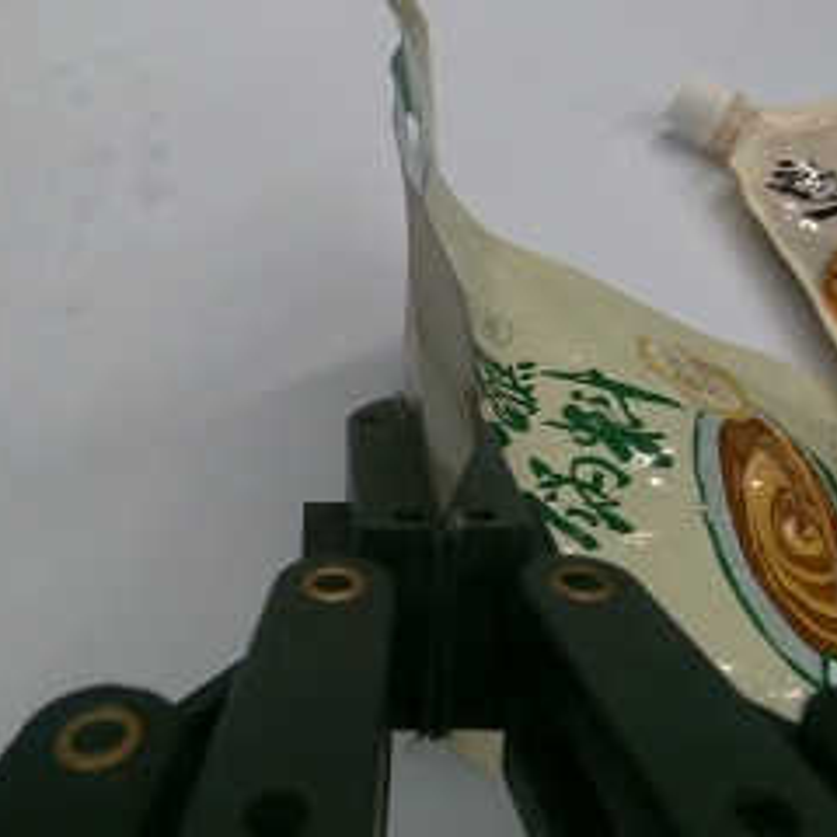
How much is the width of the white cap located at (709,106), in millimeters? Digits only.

22

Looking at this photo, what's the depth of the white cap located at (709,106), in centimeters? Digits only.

24.9

